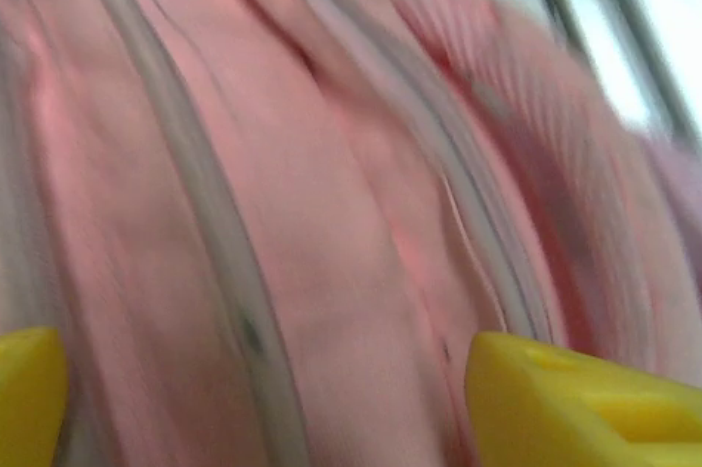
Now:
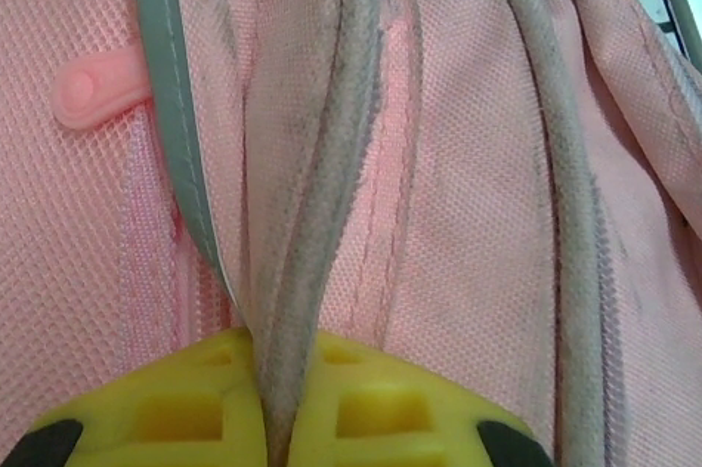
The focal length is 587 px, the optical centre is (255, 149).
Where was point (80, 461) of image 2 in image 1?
on the gripper
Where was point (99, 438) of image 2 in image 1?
on the gripper
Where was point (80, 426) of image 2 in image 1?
on the gripper
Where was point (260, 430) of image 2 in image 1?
on the gripper
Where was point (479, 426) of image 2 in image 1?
on the gripper
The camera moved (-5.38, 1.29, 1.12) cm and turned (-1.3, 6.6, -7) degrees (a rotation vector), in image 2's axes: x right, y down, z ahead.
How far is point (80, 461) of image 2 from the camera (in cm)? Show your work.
Match in image 1: it moves with the camera, so can't triangulate
Depth by eye ~ 5.8 cm
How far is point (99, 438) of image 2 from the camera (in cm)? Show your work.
Match in image 1: it moves with the camera, so can't triangulate
Depth by eye ~ 6.2 cm
